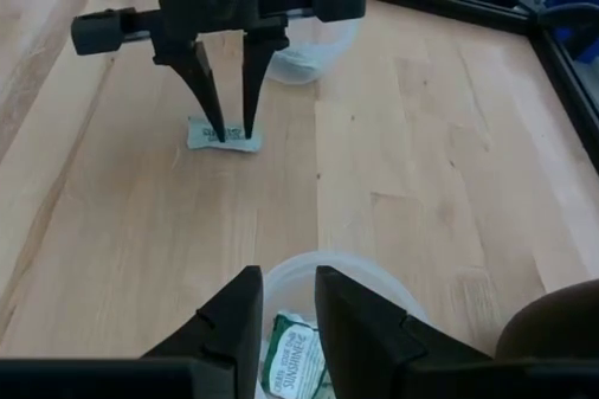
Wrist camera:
Does the Stevia sachet at pixel 204,136 appear on the right-hand side relative to the gripper?
Options: No | Yes
No
After going 100 mm forward, am I still short of the Stevia sachet at pixel 204,136?
Options: No | Yes
Yes
